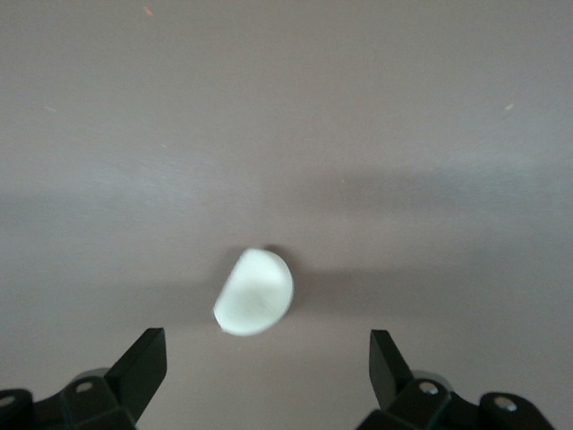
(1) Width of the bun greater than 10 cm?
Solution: No.
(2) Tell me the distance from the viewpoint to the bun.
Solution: 25.5 cm.
